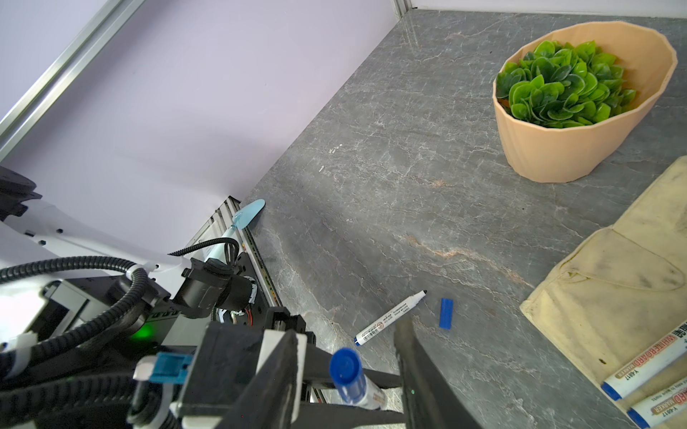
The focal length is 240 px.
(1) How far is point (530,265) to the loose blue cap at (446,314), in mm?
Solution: Somewhere around 115mm.
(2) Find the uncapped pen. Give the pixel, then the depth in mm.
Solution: (390,317), 336mm
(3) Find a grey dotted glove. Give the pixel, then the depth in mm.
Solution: I don't see a grey dotted glove.
